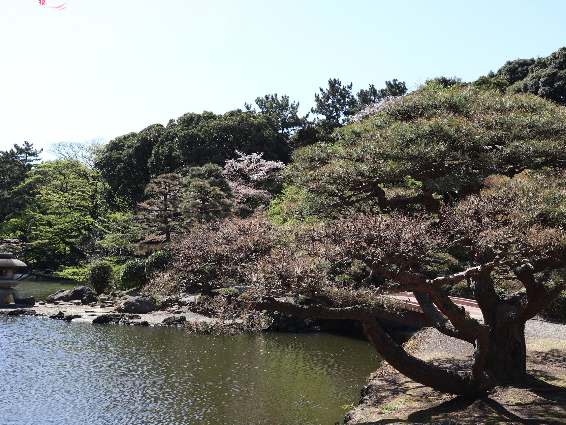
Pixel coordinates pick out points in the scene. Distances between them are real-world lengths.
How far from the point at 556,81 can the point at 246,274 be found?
77.7ft

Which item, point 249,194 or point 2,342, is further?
point 249,194

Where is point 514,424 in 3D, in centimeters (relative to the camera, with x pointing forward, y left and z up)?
(481, -247, -226)

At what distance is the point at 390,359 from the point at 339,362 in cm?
500

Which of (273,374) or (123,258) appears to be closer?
(273,374)

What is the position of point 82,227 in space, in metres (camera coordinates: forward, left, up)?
(27.17, 12.29, -0.90)

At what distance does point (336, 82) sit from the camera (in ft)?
123

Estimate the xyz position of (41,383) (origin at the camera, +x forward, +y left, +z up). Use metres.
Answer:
(8.33, 4.57, -3.22)

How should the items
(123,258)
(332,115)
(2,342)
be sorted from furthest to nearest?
(332,115)
(123,258)
(2,342)

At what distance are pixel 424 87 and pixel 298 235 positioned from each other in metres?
8.70

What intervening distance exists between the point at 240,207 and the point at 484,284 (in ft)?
52.0

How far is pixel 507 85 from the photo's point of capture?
23476 millimetres

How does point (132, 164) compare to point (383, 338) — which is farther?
point (132, 164)

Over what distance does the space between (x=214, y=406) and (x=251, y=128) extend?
20668mm

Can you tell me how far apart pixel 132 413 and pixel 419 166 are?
5.74 meters

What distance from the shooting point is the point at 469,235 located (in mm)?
4806

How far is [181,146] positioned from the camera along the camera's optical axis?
85.6 ft

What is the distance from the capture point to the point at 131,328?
13.6m

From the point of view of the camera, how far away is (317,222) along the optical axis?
663 centimetres

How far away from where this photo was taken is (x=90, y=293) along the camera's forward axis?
59.0ft

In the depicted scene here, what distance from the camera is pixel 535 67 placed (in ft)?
81.3

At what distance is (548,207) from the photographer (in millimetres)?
4614

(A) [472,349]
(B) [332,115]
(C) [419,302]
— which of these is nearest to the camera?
(C) [419,302]
